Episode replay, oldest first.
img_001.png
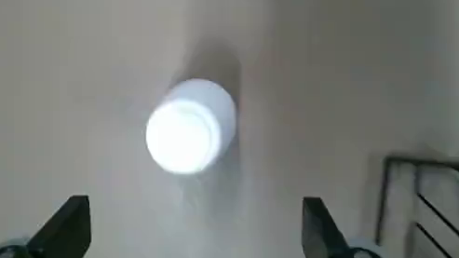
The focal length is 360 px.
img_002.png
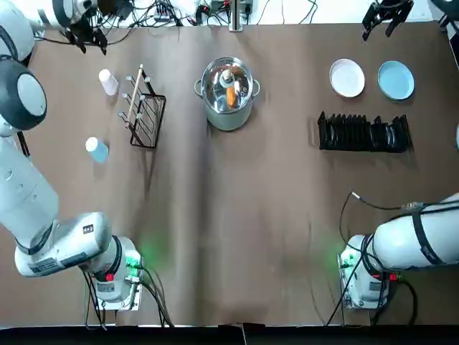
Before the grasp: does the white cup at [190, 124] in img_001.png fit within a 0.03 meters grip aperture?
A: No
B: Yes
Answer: A
